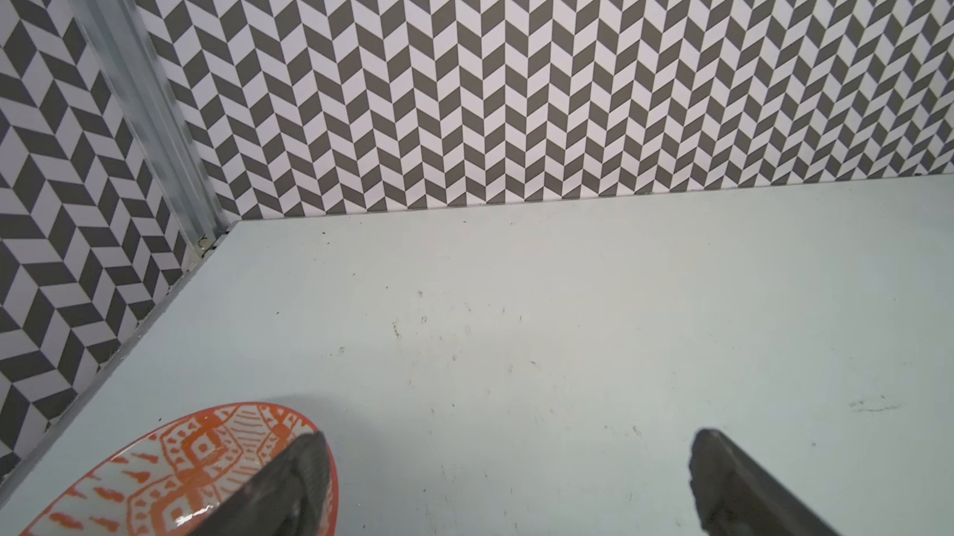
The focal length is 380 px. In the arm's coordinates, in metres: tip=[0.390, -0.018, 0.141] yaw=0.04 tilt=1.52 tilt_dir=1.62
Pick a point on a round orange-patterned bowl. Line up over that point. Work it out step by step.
Round orange-patterned bowl: pixel (186, 465)
Spot straight below the gripper: below the image
Offset right in the image ≈ -0.167 m
Offset up in the image ≈ 0.062 m
Image right, in the arm's axes = (cos(yaw), sin(yaw)) = (cos(0.04), sin(0.04)) = (0.999, 0.040)
Image up, in the arm's axes = (-sin(yaw), cos(yaw)) = (-0.040, 0.999)
Move = offset right × image right + offset up × image up = -0.167 × (0.999, 0.040) + 0.062 × (-0.040, 0.999) = (-0.169, 0.055) m
Target = tip + move = (0.390, -0.018) + (-0.169, 0.055) = (0.221, 0.037) m
Distance to move = √((-0.169)² + 0.055²) = 0.178 m
Lined up before the move (within 0.02 m)? 0.178 ≥ 0.02, so no
